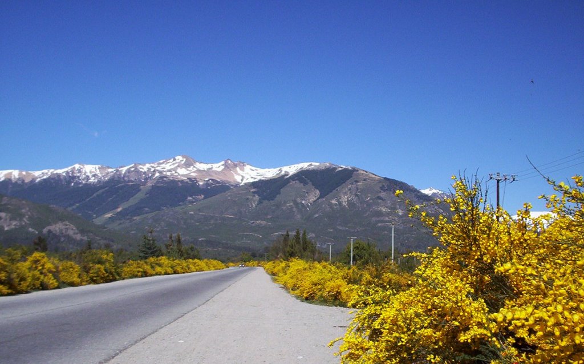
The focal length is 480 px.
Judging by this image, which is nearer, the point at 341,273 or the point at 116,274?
the point at 341,273

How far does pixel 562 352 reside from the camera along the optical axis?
10.1 ft

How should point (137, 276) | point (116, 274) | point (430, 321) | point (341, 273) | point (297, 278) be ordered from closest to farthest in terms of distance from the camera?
point (430, 321), point (341, 273), point (297, 278), point (116, 274), point (137, 276)

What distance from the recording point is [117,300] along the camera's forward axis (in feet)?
54.3

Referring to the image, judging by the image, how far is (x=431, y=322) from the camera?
209 inches

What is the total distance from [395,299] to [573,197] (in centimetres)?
284

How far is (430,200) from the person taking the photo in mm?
5891

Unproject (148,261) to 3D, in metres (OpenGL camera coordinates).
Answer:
(-14.64, -8.12, -49.22)

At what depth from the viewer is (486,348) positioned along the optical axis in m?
4.41

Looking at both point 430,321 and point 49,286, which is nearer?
point 430,321

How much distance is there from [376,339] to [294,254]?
57689 millimetres

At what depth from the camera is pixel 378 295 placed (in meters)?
7.00

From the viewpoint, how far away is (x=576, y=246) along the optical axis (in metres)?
3.92

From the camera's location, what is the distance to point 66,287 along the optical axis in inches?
901

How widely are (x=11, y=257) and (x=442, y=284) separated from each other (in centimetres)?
2116

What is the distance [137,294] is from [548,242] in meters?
18.2

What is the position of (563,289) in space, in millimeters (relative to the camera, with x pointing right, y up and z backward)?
(1838, -727, -3262)

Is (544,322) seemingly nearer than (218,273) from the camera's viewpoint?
Yes

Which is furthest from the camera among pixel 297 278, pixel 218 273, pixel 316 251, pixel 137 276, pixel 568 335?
pixel 316 251

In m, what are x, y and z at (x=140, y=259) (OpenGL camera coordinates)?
(-19.91, -10.16, -63.41)

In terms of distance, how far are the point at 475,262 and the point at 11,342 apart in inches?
295

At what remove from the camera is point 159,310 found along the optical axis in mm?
14867

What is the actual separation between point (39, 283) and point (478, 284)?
20471 mm
